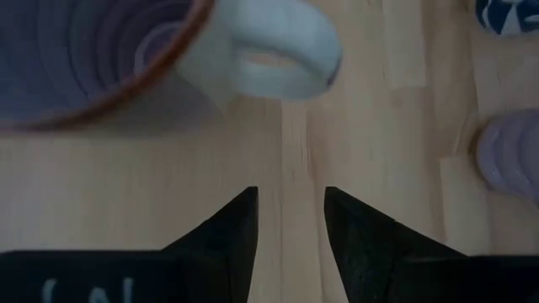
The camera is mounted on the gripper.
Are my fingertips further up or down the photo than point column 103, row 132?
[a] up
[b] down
[b] down
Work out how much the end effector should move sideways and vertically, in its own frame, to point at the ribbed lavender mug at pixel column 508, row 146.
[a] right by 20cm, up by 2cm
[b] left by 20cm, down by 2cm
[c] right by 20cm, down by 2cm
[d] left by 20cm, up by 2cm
[c] right by 20cm, down by 2cm
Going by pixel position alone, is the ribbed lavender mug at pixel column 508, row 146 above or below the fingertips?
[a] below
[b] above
[b] above
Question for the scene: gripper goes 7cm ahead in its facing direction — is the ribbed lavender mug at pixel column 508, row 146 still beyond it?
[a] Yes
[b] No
[a] Yes
